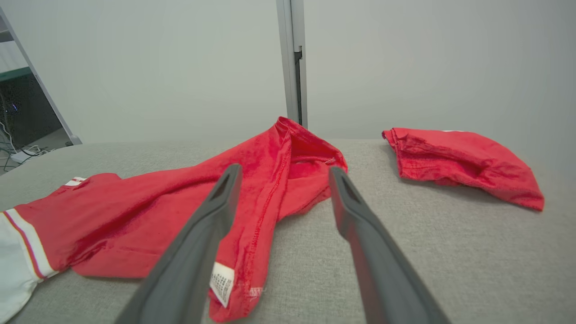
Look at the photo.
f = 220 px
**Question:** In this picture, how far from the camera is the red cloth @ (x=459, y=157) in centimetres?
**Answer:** 25.8 cm.

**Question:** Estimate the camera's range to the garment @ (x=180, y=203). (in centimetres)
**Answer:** 21.9 cm.

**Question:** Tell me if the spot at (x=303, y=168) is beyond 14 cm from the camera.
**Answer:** Yep.

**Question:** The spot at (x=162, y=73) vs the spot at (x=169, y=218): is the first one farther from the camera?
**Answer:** Yep.

